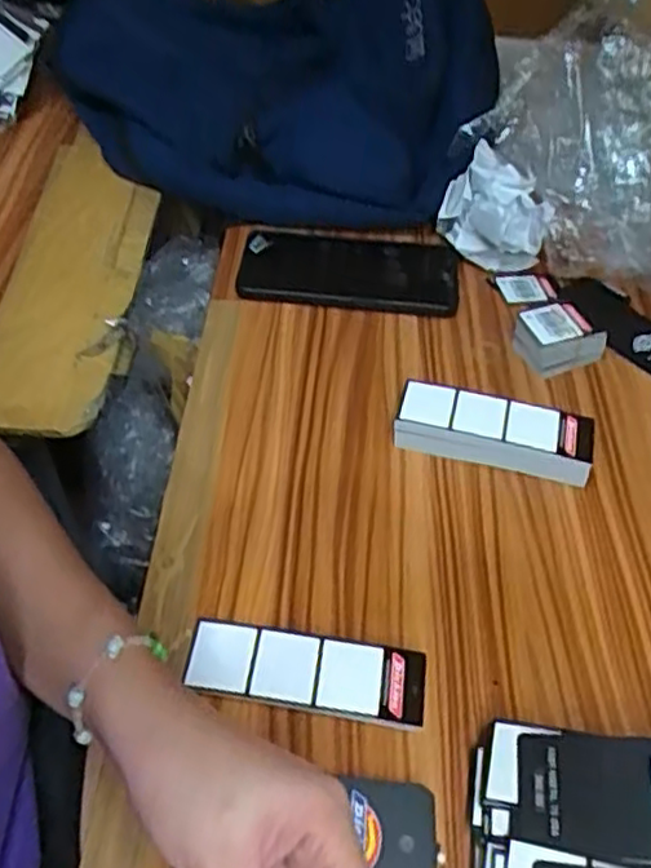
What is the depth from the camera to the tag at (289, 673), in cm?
39.8
